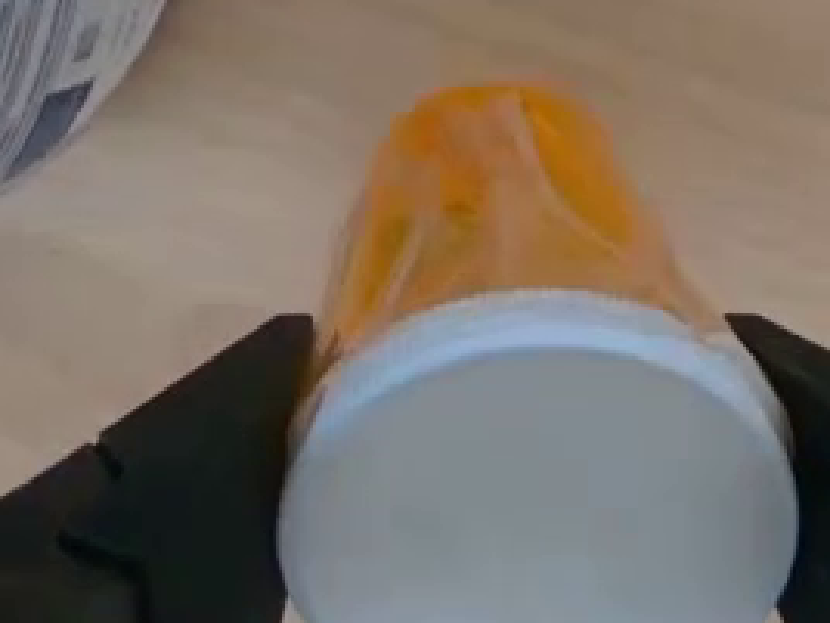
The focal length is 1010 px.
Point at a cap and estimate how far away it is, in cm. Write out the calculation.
Position in the image: (540, 531)
Edge pixels: (283, 509), (797, 509)
Apparent span = 797 - 283 = 514 px
Physical span ≈ 4.2 cm
Distance from the camera = focal length * physical span / apparent span = 1010 * 4.2 / 514 = 8.3 cm
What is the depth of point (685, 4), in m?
0.156
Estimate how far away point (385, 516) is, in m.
0.082
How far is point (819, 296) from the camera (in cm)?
16.5
